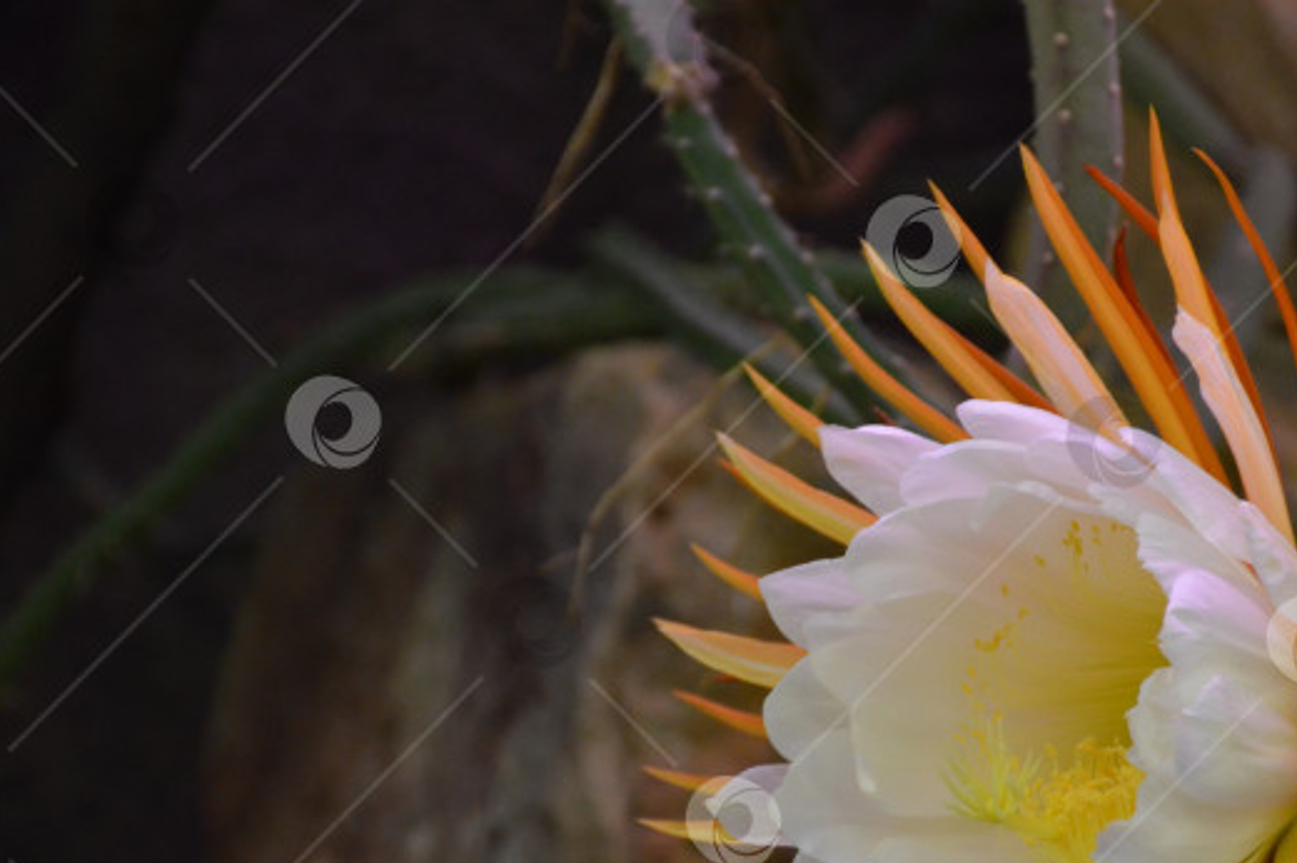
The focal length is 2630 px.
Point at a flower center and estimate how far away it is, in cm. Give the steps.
Pixel: (1048, 796)
Endpoints: (951, 764), (1133, 814)
Size in the image = sqrt((1133 - 951)^2 + (814 - 764)^2) = 189 px
Actual size: about 4.2 cm
Depth = focal length * actual size / size in the image = 2630 * 4.2 / 189 = 58.4 cm
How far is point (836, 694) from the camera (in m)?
0.58
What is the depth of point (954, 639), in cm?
58.6
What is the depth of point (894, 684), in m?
0.58
